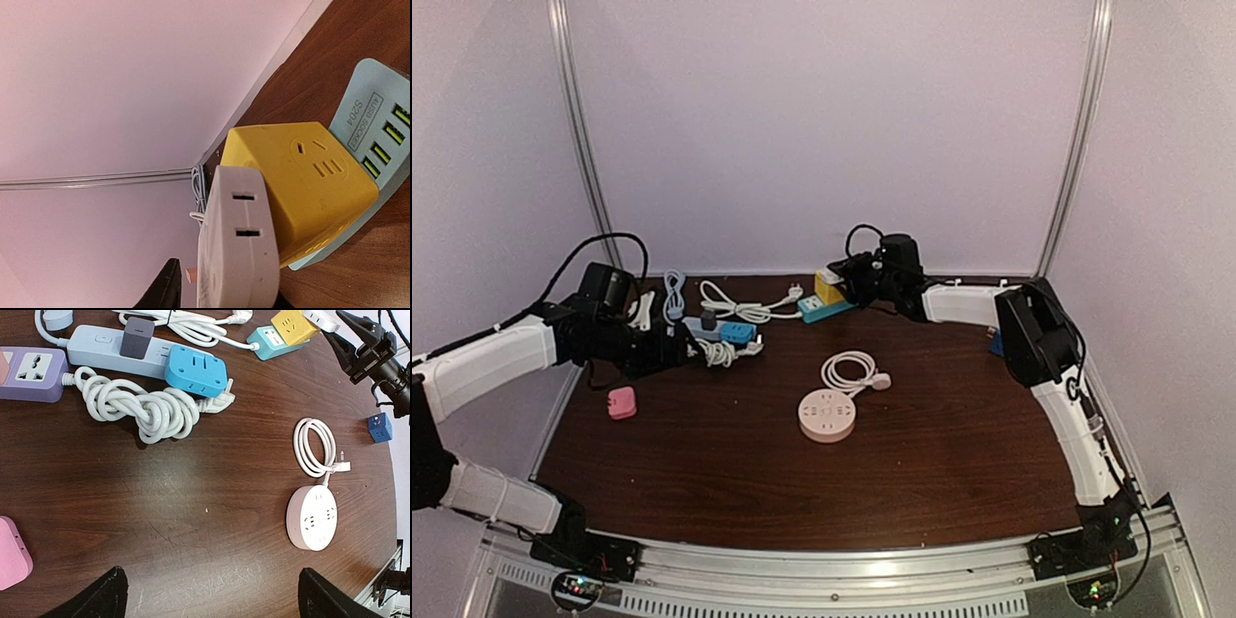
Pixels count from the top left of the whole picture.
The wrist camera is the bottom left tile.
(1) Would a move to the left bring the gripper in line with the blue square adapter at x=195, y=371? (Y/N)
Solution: Y.
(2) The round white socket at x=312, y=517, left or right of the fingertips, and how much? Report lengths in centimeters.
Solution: Right: 14 cm.
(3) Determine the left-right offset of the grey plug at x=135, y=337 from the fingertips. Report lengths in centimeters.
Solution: Left: 7 cm.
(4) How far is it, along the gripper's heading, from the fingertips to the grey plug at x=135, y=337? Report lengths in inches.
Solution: 6 in.
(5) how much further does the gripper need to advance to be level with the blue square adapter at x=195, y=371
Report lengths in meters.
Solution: 0.16 m.
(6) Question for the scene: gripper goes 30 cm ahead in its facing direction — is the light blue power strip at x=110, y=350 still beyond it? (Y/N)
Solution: N.
